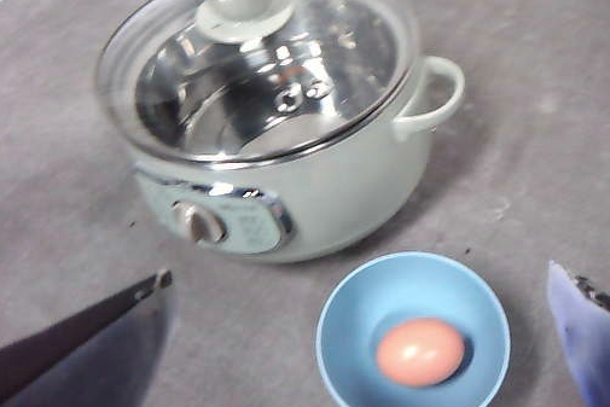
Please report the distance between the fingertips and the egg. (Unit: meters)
0.239

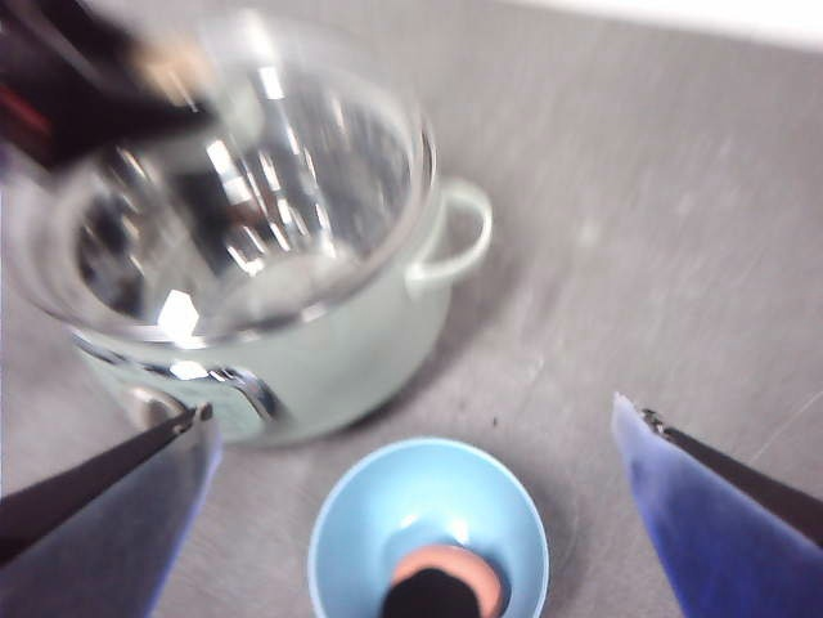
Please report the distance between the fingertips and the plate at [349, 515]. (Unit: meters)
0.212

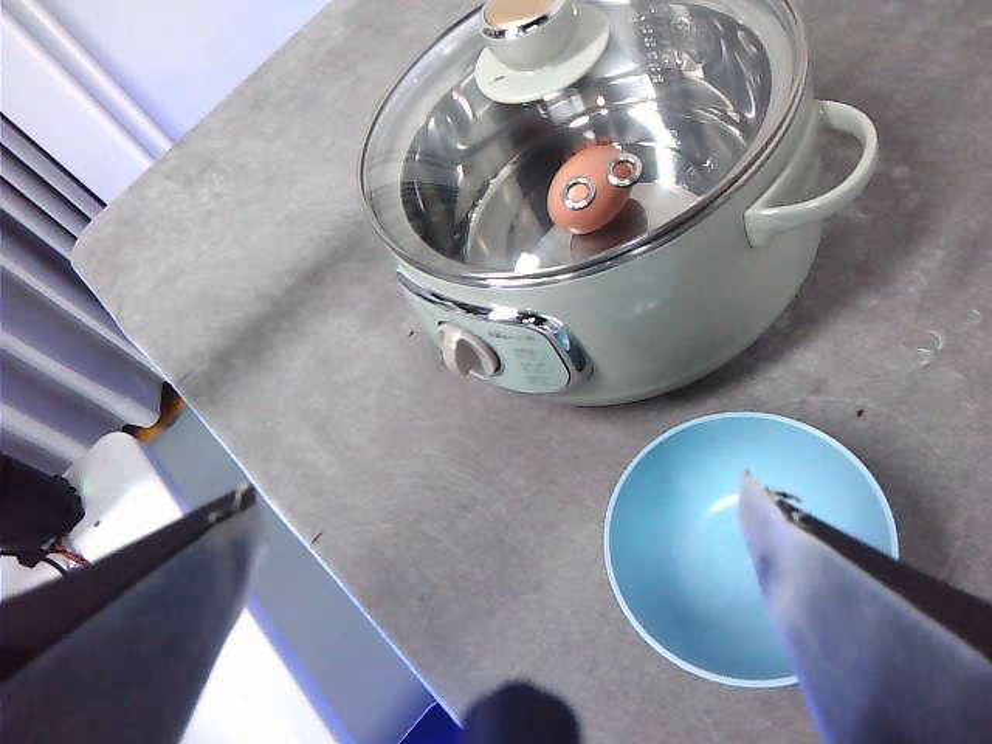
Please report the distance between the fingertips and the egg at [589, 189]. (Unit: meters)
0.236

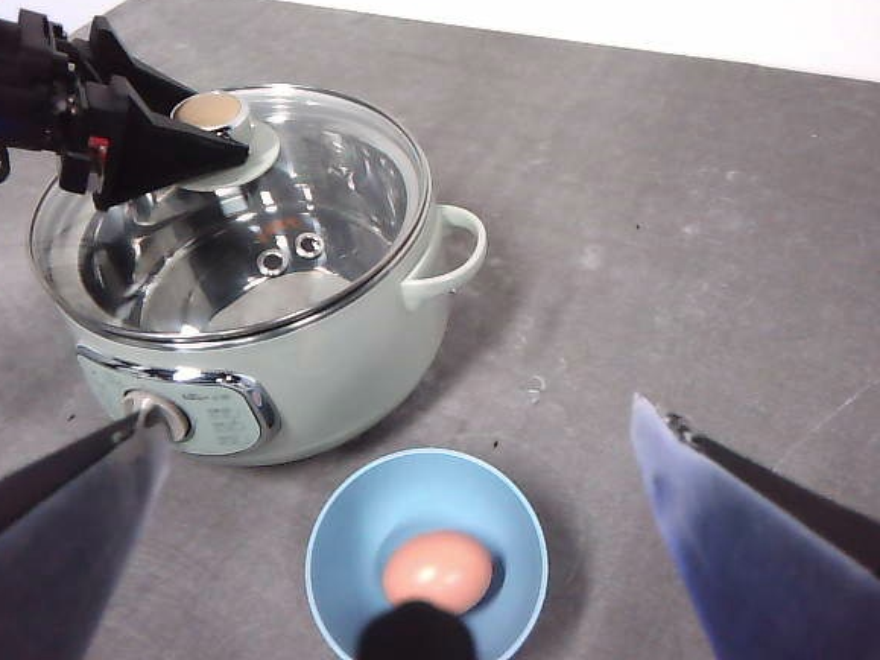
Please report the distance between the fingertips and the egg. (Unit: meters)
0.252

